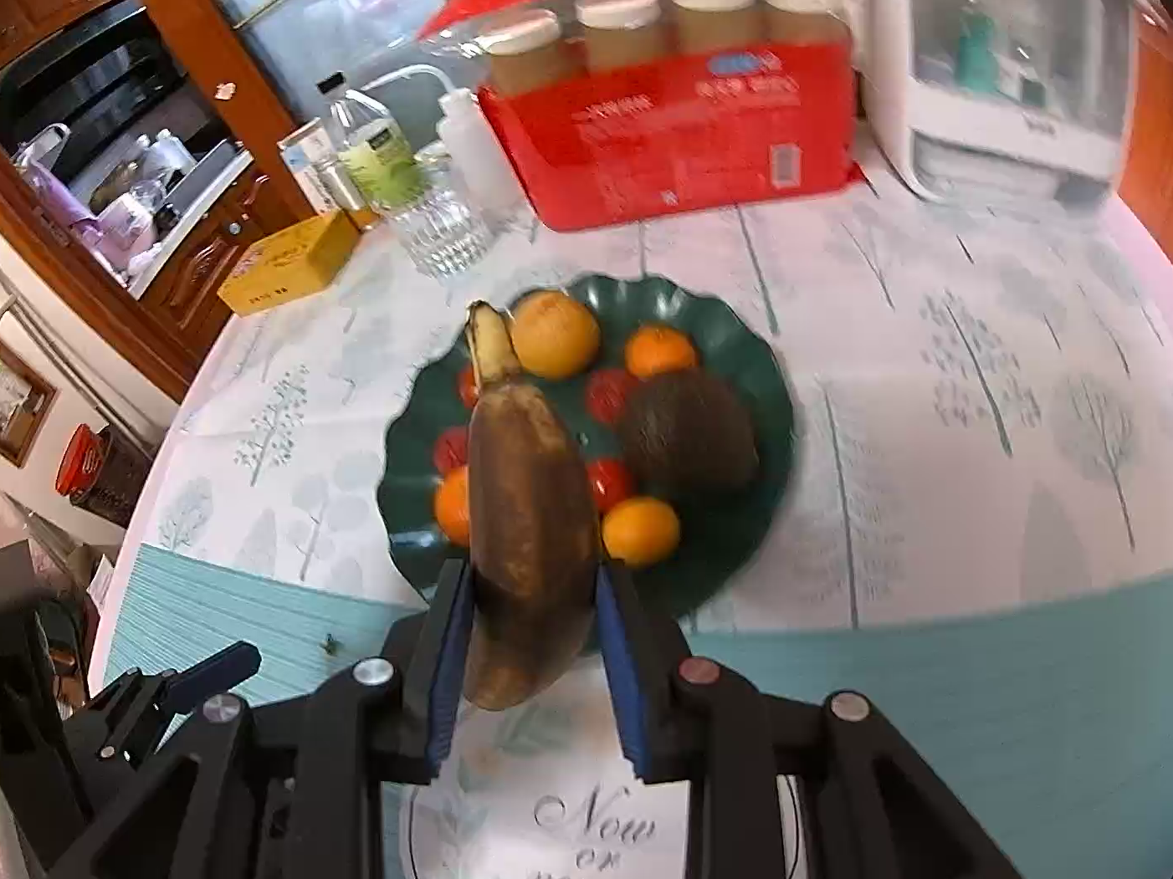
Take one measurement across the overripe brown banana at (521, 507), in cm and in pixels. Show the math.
Real span ≈ 3.0 cm
Endpoints: (467, 507), (595, 507)
Apparent span = 595 - 467 = 128 px
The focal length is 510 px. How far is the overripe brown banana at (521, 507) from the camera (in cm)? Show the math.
Distance = focal length × real span / apparent span = 510 × 3.0 / 128 = 12.0 cm
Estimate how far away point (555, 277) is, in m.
0.392
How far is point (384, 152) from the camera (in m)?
0.462
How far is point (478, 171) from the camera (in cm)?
44.0
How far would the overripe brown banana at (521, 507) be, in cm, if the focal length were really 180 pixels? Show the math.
Distance = focal length × real span / apparent span = 180 × 3.0 / 128 = 4.2 cm
